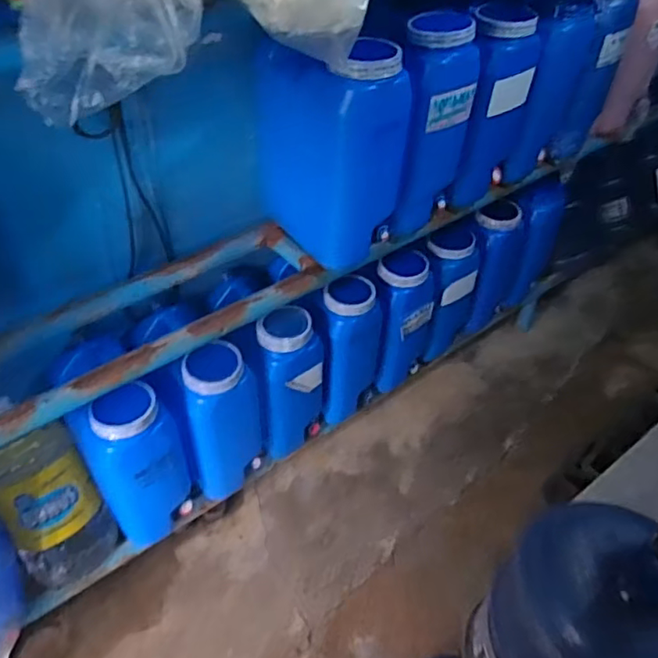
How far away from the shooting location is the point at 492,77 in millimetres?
1137

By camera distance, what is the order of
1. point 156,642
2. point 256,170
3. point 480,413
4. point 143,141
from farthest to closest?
1. point 480,413
2. point 156,642
3. point 256,170
4. point 143,141

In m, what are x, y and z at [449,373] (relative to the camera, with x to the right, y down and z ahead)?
(0.382, 0.140, 1.863)

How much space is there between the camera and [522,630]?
74.7 cm

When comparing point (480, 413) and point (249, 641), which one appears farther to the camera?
point (480, 413)

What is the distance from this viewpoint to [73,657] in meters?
1.258

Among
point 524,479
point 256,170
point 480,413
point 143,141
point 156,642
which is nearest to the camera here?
point 143,141

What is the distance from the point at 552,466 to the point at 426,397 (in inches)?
16.05

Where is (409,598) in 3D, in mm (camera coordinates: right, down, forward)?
(192, 646, 1427)

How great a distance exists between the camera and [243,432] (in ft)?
4.185

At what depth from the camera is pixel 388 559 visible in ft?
4.863

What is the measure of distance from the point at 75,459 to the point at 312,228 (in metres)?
0.675

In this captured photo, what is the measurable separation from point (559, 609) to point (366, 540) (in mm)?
849

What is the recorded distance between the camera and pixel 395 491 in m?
1.615

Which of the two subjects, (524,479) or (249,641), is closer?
(249,641)

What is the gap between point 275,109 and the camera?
106.3 cm

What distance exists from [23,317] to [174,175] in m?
0.405

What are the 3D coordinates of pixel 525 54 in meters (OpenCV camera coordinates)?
(0.396, -0.557, 1.158)

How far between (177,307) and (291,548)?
27.00 inches

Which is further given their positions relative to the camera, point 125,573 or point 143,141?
point 125,573

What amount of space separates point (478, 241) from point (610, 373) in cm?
87.0

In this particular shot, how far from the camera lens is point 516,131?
130.6 cm

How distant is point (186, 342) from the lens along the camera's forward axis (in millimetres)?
1022
